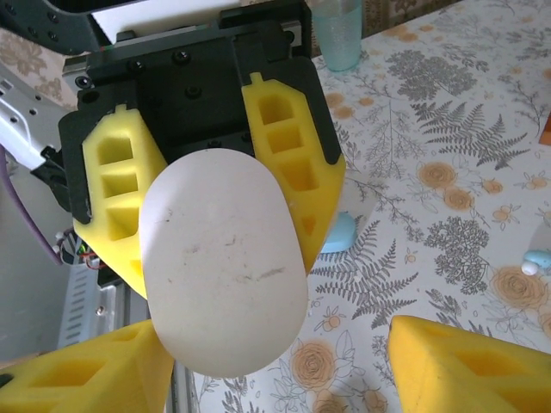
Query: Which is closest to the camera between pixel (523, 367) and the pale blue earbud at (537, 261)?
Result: Pixel (523, 367)
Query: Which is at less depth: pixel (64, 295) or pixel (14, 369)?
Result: Pixel (14, 369)
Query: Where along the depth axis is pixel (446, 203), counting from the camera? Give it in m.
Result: 0.365m
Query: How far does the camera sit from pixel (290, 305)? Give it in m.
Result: 0.082m
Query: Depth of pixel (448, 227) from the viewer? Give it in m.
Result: 0.346m
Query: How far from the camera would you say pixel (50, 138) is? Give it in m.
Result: 0.335m
